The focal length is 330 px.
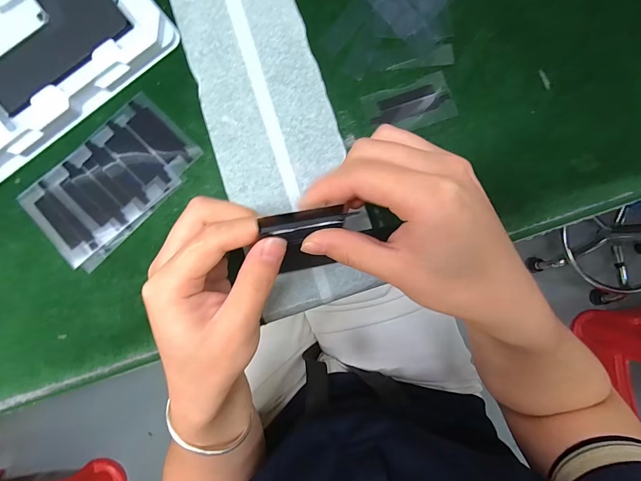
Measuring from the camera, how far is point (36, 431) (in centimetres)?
98.9

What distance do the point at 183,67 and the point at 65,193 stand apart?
0.12 metres

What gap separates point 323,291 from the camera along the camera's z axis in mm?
237

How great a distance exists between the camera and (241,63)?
0.25 meters

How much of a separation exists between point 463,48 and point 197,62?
19.9 centimetres

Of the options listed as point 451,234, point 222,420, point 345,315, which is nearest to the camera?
point 451,234

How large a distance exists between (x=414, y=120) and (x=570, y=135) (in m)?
0.12

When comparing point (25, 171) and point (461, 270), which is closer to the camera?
point (461, 270)

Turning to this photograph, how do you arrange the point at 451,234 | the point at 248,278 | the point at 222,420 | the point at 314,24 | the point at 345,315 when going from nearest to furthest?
the point at 451,234, the point at 248,278, the point at 222,420, the point at 314,24, the point at 345,315

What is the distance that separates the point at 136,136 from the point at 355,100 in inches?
6.34

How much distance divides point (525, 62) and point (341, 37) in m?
0.14

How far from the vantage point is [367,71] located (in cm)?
24.8

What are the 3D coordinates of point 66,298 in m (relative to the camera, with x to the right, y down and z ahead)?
(-0.176, 0.040, 0.229)

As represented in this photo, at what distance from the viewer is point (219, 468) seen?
27.3cm

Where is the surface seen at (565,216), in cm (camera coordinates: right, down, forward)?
(18.2, -1.8, 24.6)

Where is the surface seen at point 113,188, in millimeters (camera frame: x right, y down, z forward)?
(-147, -37, 235)

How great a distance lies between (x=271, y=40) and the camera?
24.9 cm

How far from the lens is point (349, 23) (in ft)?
0.82

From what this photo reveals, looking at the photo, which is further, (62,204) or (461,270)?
(62,204)

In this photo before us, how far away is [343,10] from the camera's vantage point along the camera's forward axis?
0.25m

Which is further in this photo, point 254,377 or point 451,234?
point 254,377

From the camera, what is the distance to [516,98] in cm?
25.0

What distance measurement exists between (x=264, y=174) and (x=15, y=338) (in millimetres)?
204
